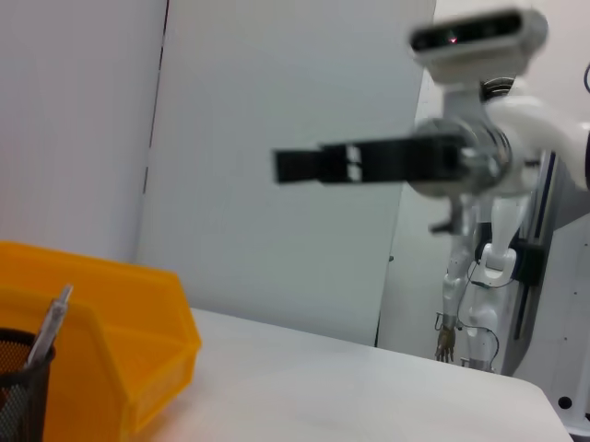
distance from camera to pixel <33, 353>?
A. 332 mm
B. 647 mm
A
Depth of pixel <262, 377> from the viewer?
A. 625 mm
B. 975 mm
A
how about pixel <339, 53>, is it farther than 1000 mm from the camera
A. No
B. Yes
A
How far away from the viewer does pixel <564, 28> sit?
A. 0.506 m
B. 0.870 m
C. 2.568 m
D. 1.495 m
C
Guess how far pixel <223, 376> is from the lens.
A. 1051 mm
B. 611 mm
B
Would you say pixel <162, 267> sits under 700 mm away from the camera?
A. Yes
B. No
B
